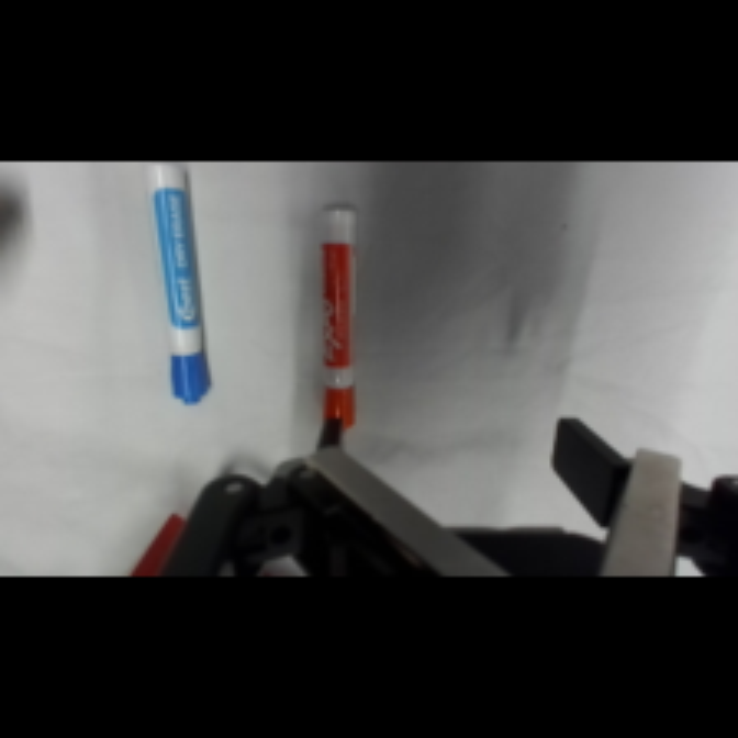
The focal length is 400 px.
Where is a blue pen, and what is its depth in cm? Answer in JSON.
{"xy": [179, 288], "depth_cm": 20.7}
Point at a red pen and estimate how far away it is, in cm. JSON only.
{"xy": [337, 324], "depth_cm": 20.8}
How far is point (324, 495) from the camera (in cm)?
9.8
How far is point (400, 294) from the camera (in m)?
0.224
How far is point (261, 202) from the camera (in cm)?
20.9
